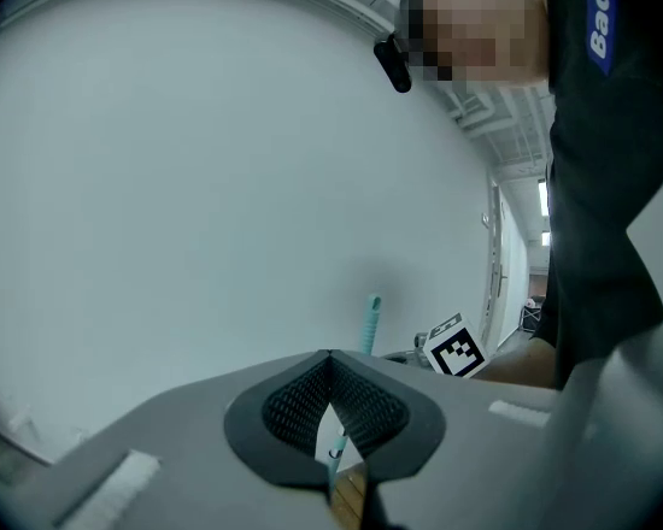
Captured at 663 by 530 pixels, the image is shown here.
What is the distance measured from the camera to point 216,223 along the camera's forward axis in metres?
0.41

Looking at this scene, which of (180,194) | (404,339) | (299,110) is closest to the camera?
(180,194)

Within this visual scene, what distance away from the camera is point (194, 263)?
0.39 m

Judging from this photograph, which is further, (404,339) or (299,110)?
(404,339)

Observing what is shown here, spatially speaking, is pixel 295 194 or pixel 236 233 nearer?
pixel 236 233

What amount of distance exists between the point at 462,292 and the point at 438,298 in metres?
0.34

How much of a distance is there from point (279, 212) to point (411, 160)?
691 mm

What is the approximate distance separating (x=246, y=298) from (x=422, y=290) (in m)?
0.76

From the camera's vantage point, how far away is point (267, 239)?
18.64 inches

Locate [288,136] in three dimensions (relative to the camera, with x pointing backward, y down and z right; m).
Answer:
(-0.479, -0.396, -0.130)

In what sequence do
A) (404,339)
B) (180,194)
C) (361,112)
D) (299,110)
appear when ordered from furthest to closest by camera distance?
(404,339) > (361,112) > (299,110) > (180,194)

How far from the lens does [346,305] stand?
1.994 feet

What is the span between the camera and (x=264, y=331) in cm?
48.0

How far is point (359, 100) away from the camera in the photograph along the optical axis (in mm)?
599

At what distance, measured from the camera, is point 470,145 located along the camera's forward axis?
1.18 meters

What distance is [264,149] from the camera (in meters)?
0.45

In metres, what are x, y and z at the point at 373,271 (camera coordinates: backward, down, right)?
(-0.656, 0.024, 0.153)

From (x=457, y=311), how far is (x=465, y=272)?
0.882ft

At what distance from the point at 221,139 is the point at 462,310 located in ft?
5.07

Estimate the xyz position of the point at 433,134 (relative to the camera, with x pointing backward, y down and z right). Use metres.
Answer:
(-0.866, -0.785, 0.618)

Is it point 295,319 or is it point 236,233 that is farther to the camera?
point 295,319

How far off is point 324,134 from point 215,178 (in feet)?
1.26

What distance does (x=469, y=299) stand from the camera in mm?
1144
